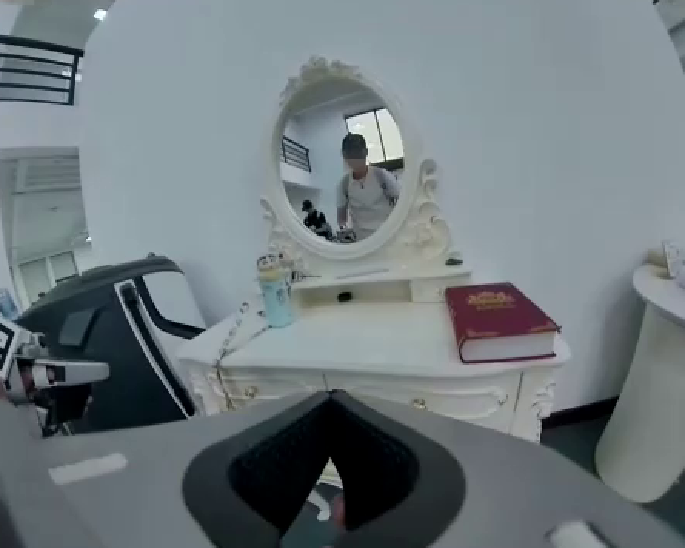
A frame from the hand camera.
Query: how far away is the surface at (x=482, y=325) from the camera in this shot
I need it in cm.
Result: About 38.4 centimetres.
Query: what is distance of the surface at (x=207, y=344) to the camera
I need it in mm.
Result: About 637 millimetres.
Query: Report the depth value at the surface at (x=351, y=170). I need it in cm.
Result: About 75.5 centimetres.
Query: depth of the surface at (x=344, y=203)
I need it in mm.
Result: About 788 millimetres.
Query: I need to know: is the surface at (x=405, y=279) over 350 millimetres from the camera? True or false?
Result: True.
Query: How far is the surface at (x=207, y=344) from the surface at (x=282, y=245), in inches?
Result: About 16.9 inches.
